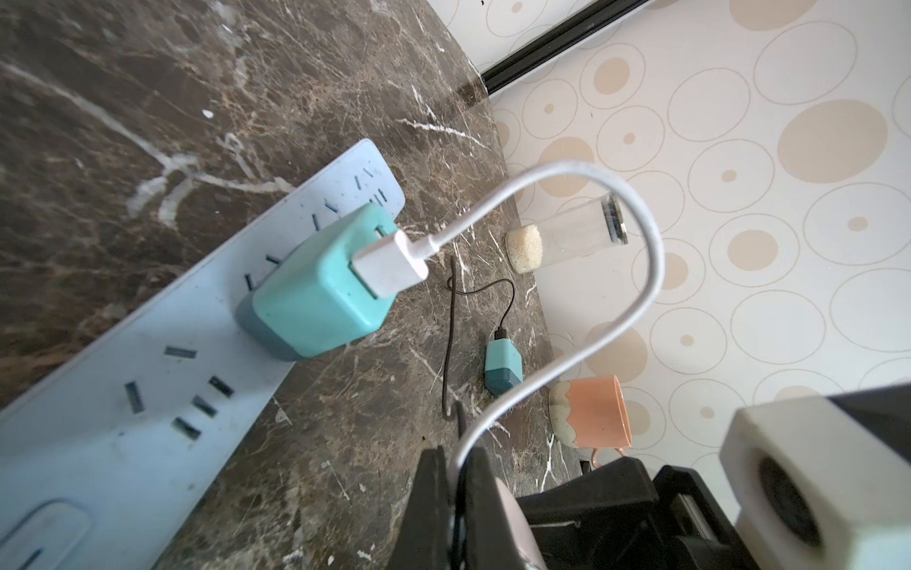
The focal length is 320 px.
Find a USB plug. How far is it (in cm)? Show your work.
Position in the image: (390, 264)
Endpoints: (376, 243), (402, 290)
Apparent size = √((402 - 376)² + (290 - 243)²) = 54 px
True size ≈ 1.4 cm
Depth = focal length × true size / apparent size = 320 × 1.4 / 54 = 8.3 cm
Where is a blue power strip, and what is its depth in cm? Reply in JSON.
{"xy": [148, 355], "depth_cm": 8.3}
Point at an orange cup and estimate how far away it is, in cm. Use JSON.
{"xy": [591, 414], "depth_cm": 42.9}
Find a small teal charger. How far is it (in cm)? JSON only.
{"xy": [504, 369], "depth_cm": 30.1}
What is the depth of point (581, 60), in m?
0.592
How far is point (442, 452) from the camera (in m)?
0.090
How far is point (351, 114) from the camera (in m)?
0.229
